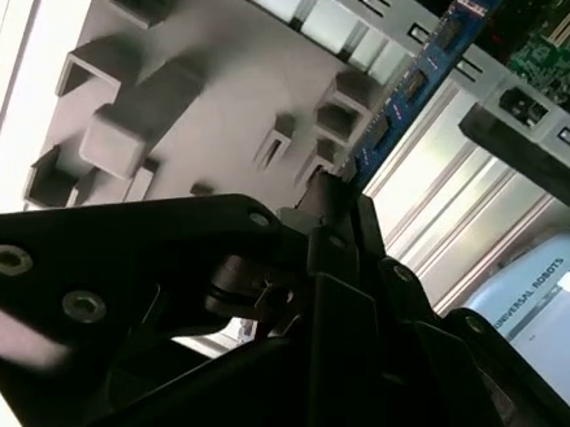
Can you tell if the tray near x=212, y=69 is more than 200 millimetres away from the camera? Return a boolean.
true
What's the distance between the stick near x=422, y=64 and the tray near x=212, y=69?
About 244 millimetres, straight-line.
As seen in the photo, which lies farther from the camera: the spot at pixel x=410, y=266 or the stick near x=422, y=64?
Looks like the spot at pixel x=410, y=266.
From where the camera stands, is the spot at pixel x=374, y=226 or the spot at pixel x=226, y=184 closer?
The spot at pixel x=374, y=226 is closer.
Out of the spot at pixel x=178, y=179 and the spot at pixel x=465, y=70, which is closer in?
The spot at pixel x=465, y=70 is closest.
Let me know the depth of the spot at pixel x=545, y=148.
The camera is 210 millimetres from the spot at pixel x=545, y=148.
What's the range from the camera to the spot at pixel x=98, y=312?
75 millimetres, roughly.
